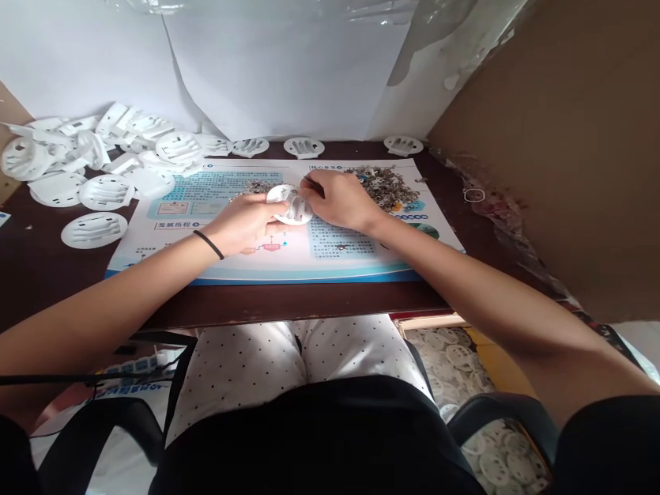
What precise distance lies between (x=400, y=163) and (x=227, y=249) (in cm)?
34.6

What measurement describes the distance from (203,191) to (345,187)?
208mm

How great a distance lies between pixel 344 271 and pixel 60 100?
81.9cm

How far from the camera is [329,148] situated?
0.451 meters

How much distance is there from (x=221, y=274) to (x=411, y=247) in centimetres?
20.2

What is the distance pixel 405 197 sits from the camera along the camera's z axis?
0.396m

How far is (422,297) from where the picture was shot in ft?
1.010

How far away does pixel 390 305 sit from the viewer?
11.56 inches

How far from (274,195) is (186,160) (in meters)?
0.169

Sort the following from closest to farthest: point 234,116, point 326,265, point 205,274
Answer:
point 205,274 < point 326,265 < point 234,116

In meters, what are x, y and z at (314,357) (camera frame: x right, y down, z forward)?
(-0.029, 0.250, 0.441)

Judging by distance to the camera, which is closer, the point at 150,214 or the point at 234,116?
the point at 150,214

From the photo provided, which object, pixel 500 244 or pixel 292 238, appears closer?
pixel 292 238

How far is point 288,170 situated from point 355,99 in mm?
176

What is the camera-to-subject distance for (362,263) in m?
0.304

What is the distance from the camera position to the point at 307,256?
0.302 metres

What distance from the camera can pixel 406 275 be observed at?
0.301 meters

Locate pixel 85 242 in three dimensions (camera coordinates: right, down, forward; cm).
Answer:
(-27.9, -0.7, 25.0)

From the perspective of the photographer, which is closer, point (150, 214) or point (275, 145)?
point (150, 214)

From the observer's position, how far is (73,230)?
25.8 cm

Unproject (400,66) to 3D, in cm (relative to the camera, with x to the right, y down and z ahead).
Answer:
(9.7, -33.5, 36.4)

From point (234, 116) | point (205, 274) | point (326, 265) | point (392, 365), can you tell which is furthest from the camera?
point (392, 365)

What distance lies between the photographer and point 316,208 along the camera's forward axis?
29.1cm
